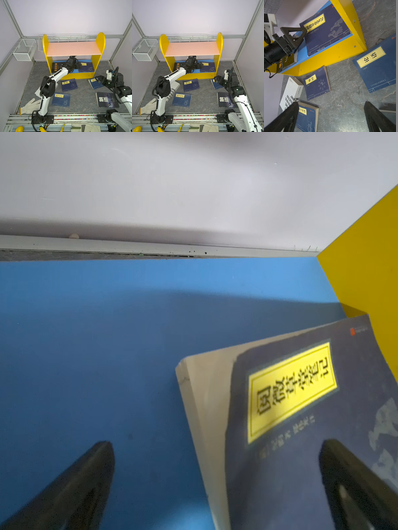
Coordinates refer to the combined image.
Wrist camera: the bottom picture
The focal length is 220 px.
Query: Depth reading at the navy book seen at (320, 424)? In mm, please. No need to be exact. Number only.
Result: 134
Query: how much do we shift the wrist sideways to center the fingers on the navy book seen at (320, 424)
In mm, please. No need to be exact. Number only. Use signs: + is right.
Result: 66
